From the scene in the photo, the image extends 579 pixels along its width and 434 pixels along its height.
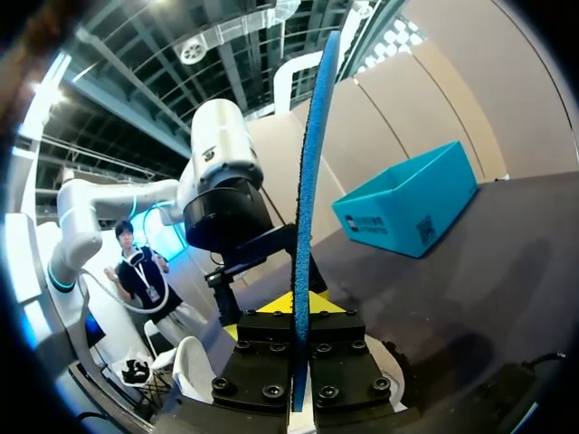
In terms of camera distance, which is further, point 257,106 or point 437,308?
point 257,106

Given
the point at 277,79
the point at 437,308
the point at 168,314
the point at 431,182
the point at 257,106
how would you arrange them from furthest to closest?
the point at 257,106, the point at 277,79, the point at 168,314, the point at 431,182, the point at 437,308

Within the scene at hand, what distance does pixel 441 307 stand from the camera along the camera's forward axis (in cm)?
17.9

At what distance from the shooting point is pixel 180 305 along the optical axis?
1272mm

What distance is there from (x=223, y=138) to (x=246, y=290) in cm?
72.2

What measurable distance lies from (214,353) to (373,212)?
0.519 meters

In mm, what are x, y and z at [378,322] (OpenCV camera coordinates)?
(111, 145, 234)

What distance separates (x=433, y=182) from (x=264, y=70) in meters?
5.520

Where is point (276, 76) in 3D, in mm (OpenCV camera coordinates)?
(-648, -3675, 3722)

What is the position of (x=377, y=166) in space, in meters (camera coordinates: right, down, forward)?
(0.755, -0.558, 1.745)

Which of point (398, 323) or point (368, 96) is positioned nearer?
point (398, 323)

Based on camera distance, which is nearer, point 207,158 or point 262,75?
point 207,158

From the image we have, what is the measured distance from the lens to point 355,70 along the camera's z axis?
402.4cm

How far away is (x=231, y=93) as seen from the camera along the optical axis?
4239mm

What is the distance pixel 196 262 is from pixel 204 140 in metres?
1.853

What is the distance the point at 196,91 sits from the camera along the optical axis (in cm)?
338.6

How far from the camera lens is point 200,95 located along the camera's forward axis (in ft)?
11.775

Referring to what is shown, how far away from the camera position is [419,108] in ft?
4.524

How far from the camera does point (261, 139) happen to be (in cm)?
159.0

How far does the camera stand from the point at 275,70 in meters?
3.829

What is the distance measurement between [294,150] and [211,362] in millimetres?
1736

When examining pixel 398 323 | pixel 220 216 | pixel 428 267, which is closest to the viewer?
pixel 220 216

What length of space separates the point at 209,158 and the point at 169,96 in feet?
16.271
